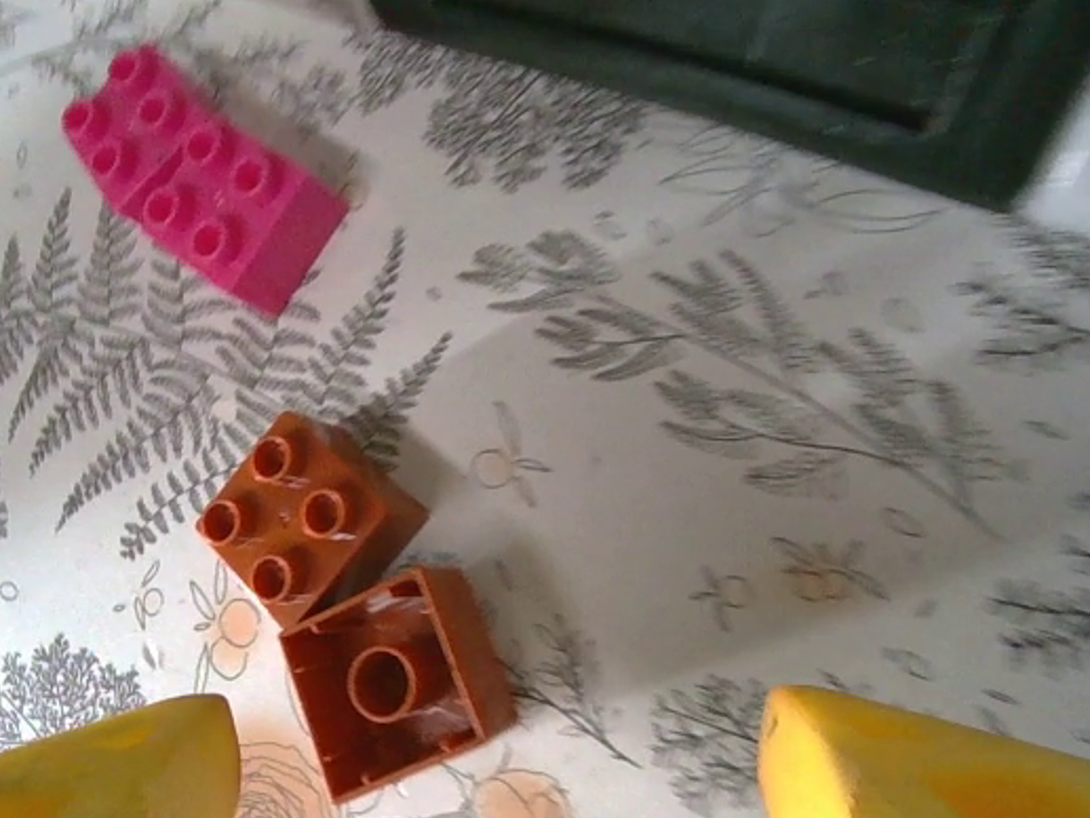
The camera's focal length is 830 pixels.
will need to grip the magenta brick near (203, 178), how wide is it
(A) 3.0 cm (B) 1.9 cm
A

